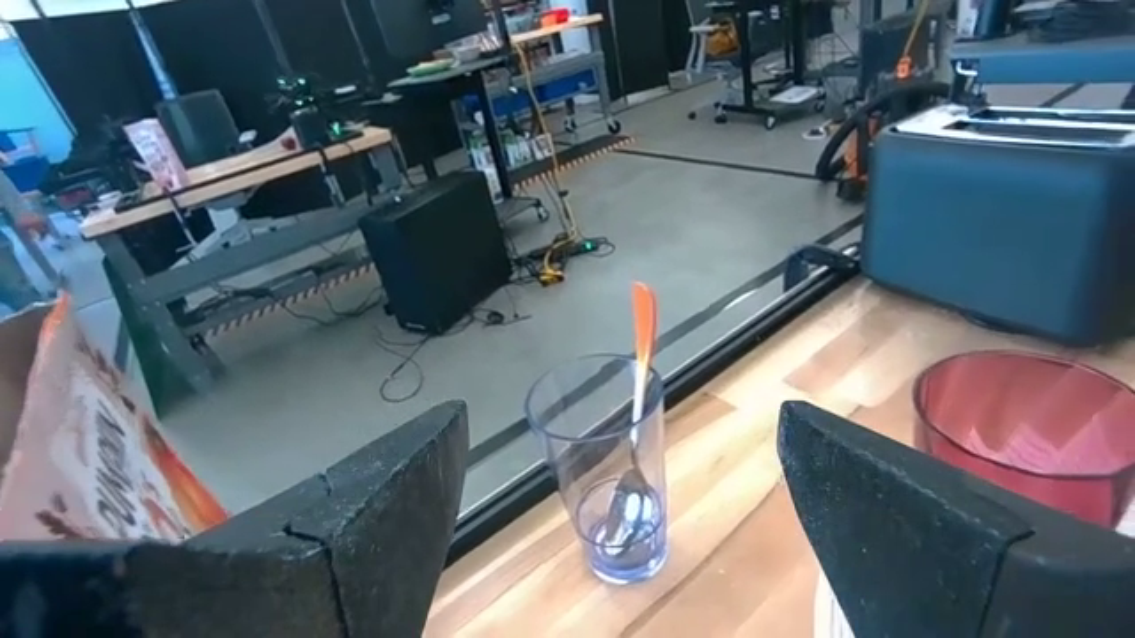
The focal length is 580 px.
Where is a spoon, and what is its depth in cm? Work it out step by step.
Position in the image: (632, 502)
Opposite edges: (626, 549), (655, 297)
Size in the image = √((655 - 626)² + (549 - 297)²) = 254 px
Physical size ≈ 17.0 cm
Distance = focal length × physical size / size in the image = 580 × 17.0 / 254 = 38.8 cm
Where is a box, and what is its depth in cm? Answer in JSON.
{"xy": [96, 481], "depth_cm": 18.1}
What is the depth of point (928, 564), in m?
0.068
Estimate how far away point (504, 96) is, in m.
3.775
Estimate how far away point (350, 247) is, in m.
3.389
